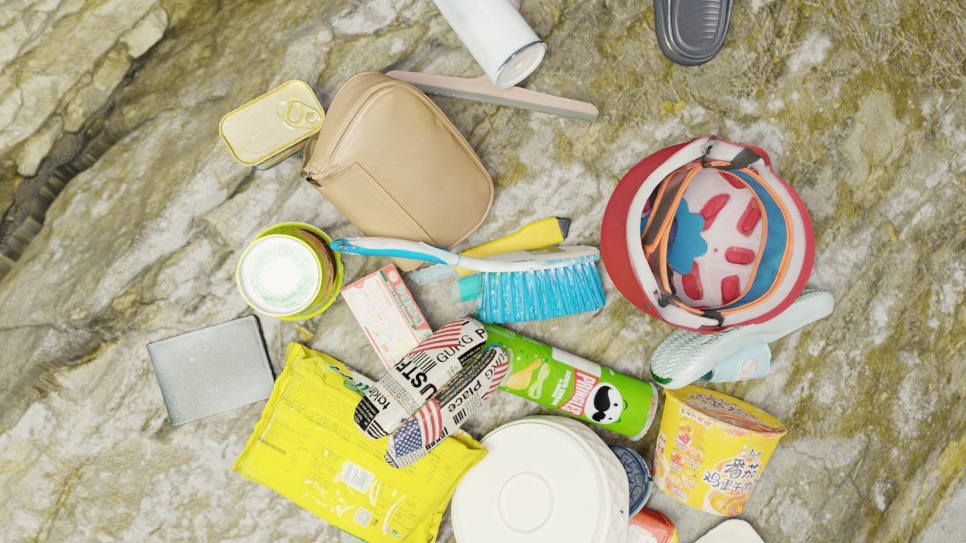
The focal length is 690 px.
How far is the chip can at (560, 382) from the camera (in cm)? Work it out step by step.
Edges: (484, 346), (656, 412)
True span across the view: about 21.1 cm
Apparent span = sqrt((656 - 484)^2 + (412 - 346)^2) = 184 px
Distance = focal length * true span / apparent span = 690 * 21.1 / 184 = 79.1 cm
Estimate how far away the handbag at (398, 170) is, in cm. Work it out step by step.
Edges: (334, 97), (475, 230)
True span across the view: about 20.3 cm
Apparent span = sqrt((475 - 334)^2 + (230 - 97)^2) = 194 px
Distance = focal length * true span / apparent span = 690 * 20.3 / 194 = 72.2 cm
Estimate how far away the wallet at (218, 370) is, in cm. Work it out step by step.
Edges: (159, 386), (267, 354)
True span across the view: about 12.5 cm
Apparent span = sqrt((267 - 159)^2 + (386 - 354)^2) = 113 px
Distance = focal length * true span / apparent span = 690 * 12.5 / 113 = 76.3 cm
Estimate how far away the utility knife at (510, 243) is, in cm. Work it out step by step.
Edges: (410, 279), (570, 224)
True span across the view: about 19.6 cm
Apparent span = sqrt((570 - 410)^2 + (279 - 224)^2) = 169 px
Distance = focal length * true span / apparent span = 690 * 19.6 / 169 = 80.0 cm
